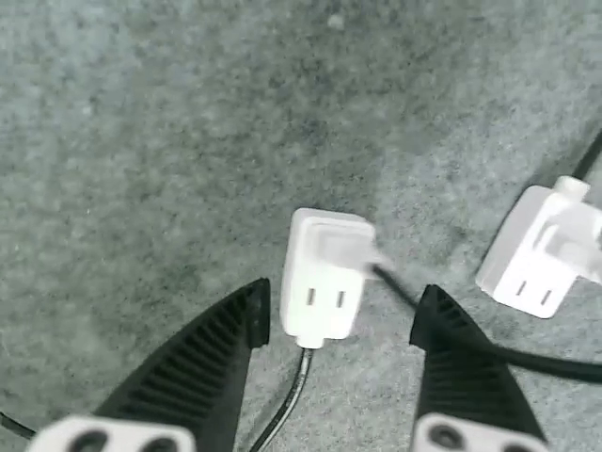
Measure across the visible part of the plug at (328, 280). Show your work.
True size ≈ 3.2 cm
Edges: (284, 274), (363, 286)
Size in the image = √((363 − 284)² + (286 − 274)²) = 80 px
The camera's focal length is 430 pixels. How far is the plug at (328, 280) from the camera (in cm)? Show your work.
Distance from the camera = focal length × true size ÷ size in the image = 430 × 3.2 ÷ 80 = 17.2 cm
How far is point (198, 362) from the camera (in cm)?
9.5
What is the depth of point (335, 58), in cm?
16.3
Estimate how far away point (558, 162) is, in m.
0.182
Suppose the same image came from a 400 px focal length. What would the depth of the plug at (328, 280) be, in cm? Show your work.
Distance from the camera = focal length × true size ÷ size in the image = 400 × 3.2 ÷ 80 = 16.0 cm
